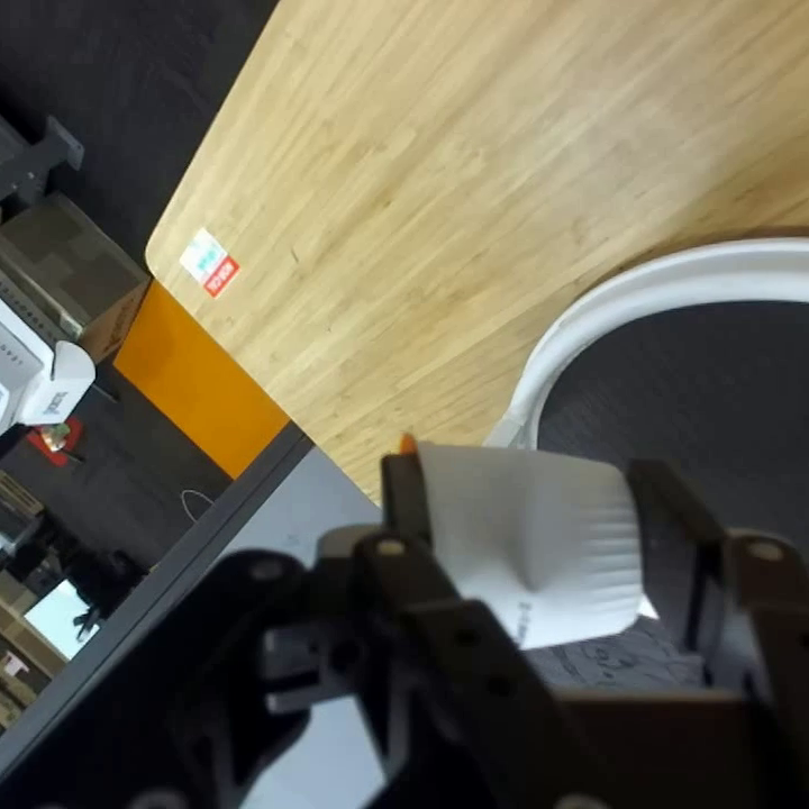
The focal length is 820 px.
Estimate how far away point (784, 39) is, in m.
0.29
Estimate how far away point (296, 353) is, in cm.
57.7
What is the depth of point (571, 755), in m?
0.08
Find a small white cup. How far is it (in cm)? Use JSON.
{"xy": [528, 541], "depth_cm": 16.0}
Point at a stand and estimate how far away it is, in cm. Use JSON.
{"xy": [787, 269], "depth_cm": 31.5}
